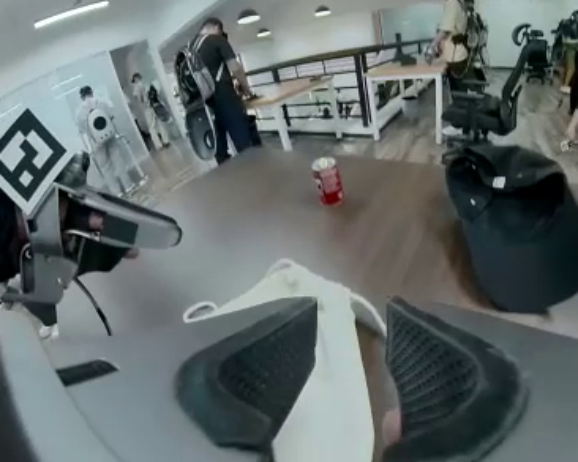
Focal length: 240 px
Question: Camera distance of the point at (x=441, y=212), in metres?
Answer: Maybe 0.367 metres.

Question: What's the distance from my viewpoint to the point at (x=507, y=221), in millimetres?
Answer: Its depth is about 274 millimetres.

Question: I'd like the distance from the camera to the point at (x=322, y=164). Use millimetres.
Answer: The point at (x=322, y=164) sits about 448 millimetres away.

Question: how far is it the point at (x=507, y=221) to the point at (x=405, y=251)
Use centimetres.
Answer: Approximately 17.8 centimetres.

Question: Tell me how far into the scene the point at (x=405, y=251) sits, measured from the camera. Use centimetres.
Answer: It's about 34.2 centimetres away.

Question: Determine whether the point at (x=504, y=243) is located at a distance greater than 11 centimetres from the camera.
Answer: yes

